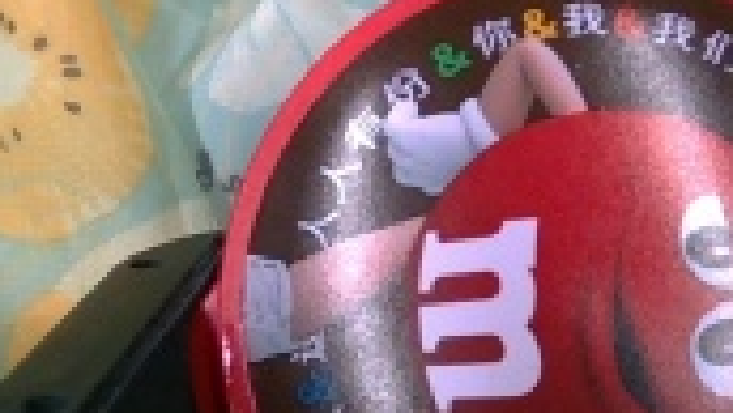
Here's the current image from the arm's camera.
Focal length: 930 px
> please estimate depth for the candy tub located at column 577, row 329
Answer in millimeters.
79 millimeters
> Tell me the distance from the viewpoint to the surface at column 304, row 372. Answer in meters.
0.082 meters
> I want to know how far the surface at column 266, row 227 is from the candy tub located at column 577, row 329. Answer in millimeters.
28 millimeters
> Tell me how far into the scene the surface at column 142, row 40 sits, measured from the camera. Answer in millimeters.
154 millimeters
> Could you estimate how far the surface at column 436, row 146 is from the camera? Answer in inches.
3.2 inches
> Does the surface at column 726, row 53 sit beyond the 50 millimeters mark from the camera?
Yes
